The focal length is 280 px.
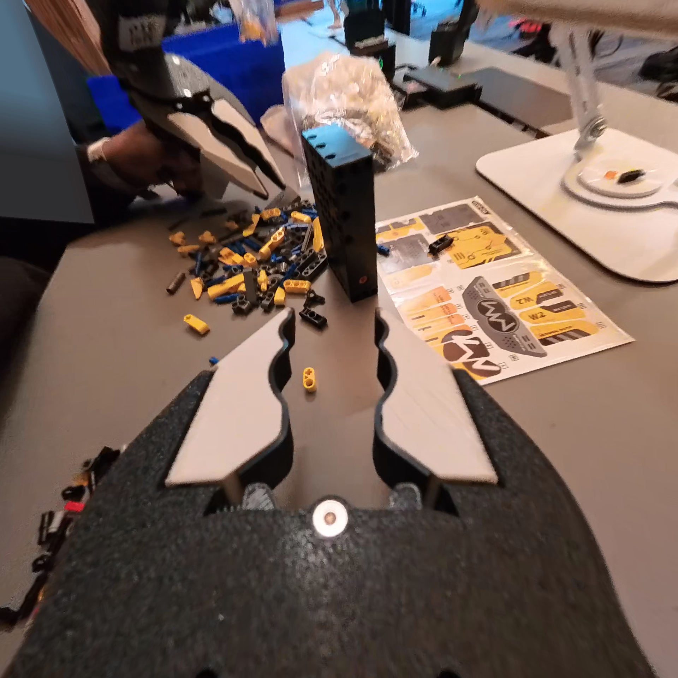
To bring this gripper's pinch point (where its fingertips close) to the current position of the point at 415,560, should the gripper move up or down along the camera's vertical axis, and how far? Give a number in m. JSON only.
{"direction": "down", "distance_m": 0.051}

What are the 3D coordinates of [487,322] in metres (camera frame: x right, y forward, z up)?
(0.107, 0.205, 0.012)

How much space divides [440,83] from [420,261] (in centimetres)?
38.4

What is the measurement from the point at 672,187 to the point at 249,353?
0.38 metres

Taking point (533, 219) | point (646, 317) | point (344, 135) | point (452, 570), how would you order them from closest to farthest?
point (452, 570) → point (344, 135) → point (646, 317) → point (533, 219)

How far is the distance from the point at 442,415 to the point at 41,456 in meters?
0.26

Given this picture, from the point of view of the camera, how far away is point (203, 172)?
286 millimetres

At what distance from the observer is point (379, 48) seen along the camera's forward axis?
497 millimetres

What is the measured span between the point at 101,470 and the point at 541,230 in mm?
378

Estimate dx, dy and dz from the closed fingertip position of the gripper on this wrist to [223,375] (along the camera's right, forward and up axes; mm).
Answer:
(-37, -62, -26)

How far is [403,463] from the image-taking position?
0.226 feet

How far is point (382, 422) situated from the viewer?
0.08 m

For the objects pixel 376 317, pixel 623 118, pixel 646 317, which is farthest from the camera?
pixel 623 118

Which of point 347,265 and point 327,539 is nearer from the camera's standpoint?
point 327,539

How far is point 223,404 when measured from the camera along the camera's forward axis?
0.264ft

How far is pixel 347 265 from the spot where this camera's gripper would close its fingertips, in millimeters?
62

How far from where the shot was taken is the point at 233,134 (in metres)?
0.29

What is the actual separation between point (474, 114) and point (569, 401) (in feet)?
1.44

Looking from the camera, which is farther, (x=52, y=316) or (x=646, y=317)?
(x=52, y=316)

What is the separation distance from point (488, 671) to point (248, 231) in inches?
12.77

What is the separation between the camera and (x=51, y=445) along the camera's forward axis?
0.632 ft

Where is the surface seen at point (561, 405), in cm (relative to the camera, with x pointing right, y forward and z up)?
(12.9, 16.5, -3.9)

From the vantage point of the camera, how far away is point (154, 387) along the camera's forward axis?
8.26 inches

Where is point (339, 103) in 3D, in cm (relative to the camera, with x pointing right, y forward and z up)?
(0.0, 35.5, 29.4)

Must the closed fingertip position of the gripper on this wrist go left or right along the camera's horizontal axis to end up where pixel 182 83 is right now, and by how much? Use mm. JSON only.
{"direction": "left", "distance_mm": 146}

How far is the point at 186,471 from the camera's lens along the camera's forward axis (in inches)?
2.51

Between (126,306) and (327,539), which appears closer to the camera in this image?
(327,539)
